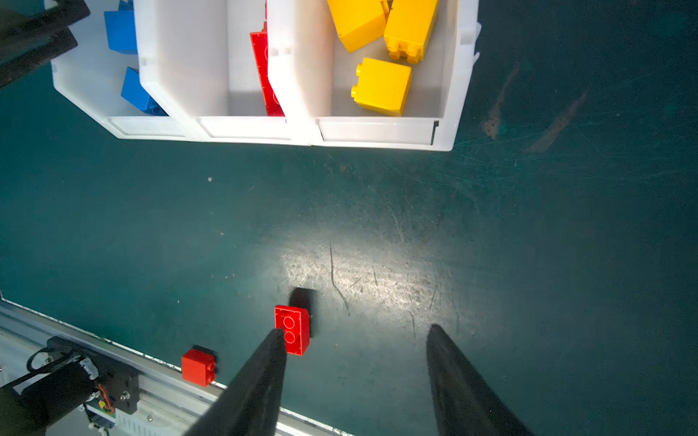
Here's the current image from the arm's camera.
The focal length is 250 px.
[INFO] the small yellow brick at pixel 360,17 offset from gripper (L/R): right by 0.01 metres
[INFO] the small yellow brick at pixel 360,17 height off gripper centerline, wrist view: up by 0.12 metres
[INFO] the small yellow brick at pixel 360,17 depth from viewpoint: 0.19 metres
